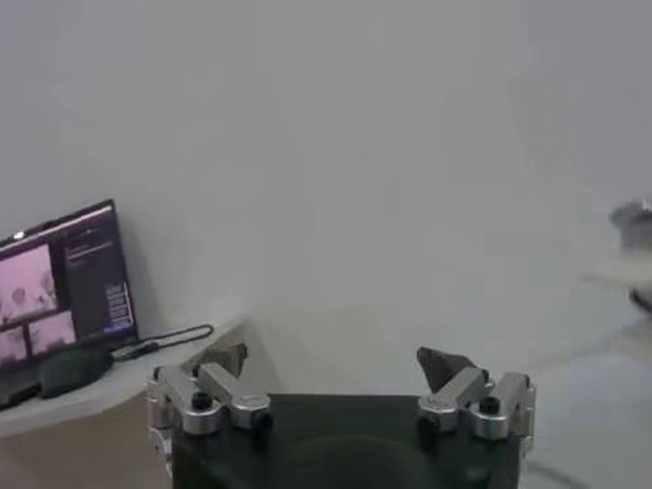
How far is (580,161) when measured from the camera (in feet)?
2.034

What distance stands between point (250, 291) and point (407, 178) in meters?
0.315

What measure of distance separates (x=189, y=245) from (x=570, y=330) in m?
0.615

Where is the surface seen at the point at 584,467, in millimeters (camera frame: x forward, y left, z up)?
(412, -244, -210)

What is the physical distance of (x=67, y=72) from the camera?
0.795 metres

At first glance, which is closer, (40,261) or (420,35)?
(420,35)

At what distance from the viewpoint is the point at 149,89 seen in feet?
2.494

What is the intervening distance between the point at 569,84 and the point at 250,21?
49.7cm

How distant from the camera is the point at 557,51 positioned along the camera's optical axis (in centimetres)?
62.0

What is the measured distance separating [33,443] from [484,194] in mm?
940

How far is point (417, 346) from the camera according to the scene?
67.9cm

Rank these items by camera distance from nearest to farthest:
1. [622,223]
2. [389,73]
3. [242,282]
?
[622,223] → [389,73] → [242,282]

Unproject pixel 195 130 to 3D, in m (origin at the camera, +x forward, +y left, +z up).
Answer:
(0.744, 0.223, 0.194)

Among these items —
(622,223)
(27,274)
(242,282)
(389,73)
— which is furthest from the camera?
(27,274)

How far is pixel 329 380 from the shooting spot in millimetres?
711

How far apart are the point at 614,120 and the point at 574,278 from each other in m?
0.225

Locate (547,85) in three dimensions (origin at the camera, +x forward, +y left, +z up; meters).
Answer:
(0.625, -0.315, 0.225)

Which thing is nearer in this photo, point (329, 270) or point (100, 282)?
point (329, 270)

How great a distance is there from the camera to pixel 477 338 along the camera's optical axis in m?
0.661

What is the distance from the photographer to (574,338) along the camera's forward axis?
0.633 meters

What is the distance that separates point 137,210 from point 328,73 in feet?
1.343

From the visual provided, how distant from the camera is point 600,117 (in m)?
0.612

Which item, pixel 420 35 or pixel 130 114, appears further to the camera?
pixel 130 114
